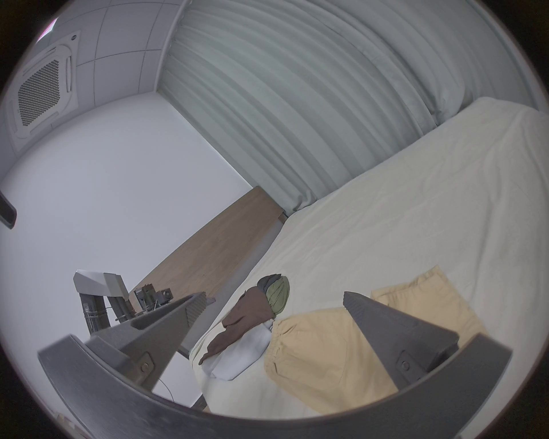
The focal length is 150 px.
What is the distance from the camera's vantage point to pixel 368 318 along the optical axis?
62 millimetres

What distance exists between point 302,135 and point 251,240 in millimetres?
941

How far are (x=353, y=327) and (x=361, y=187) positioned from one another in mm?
809

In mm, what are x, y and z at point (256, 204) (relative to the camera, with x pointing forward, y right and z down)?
(1415, -173, -150)

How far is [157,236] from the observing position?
0.883 metres

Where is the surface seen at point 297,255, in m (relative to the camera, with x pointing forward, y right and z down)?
(0.756, 0.120, 0.183)

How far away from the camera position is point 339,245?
55.4 cm

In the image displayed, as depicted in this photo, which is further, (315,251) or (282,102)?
(282,102)

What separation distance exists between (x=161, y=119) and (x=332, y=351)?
222.8cm

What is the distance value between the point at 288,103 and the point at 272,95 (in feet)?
0.500

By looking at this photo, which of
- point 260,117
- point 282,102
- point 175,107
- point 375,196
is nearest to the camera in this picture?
point 375,196

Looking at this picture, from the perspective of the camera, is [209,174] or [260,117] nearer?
[260,117]

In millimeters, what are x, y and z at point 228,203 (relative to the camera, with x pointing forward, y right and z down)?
(1325, -419, -154)

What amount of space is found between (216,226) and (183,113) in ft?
4.764

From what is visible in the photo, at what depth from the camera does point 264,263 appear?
978 millimetres

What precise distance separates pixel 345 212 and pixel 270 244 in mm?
759

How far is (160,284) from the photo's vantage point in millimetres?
741

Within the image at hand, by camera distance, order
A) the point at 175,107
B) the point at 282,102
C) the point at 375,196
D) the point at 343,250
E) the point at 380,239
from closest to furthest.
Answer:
1. the point at 380,239
2. the point at 343,250
3. the point at 375,196
4. the point at 282,102
5. the point at 175,107

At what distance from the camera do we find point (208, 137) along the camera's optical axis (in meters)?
1.390

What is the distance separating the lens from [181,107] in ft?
4.240

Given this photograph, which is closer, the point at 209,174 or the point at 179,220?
the point at 179,220

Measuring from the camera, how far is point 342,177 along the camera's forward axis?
3.604 feet

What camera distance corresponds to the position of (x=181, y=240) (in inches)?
38.29
